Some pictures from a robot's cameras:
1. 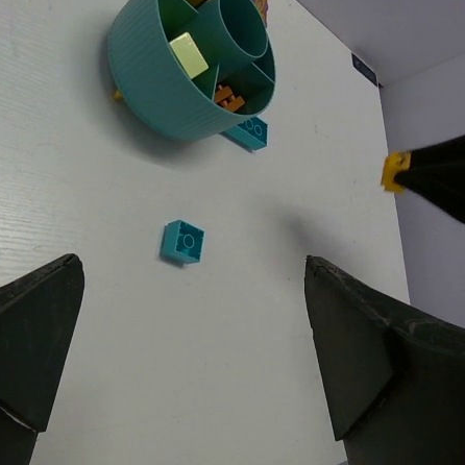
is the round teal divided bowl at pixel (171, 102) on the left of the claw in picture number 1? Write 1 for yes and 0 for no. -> 1
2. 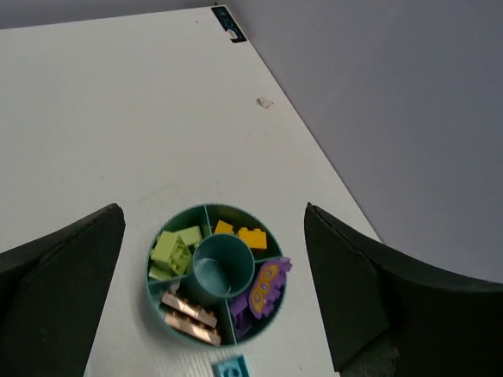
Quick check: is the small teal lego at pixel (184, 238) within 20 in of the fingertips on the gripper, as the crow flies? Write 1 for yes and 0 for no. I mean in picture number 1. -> 1
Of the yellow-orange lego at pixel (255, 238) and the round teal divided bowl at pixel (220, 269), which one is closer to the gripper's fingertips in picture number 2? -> the yellow-orange lego
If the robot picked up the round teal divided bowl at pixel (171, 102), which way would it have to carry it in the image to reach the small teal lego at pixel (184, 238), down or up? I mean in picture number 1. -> down
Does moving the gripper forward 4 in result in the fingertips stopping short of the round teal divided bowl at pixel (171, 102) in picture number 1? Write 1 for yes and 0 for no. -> 1
